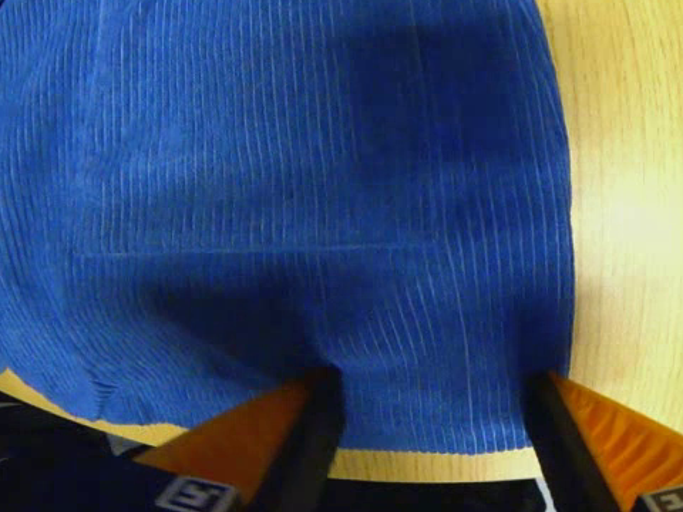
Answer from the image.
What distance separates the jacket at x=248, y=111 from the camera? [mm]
The depth is 131 millimeters.
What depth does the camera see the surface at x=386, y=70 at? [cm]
It's about 11.9 centimeters away.
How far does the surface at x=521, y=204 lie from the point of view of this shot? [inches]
Roughly 4.7 inches from the viewpoint.
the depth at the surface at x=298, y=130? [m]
That's 0.128 meters.
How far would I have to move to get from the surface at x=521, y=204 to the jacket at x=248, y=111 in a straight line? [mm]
~87 millimeters
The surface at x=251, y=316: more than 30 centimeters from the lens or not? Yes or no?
No.
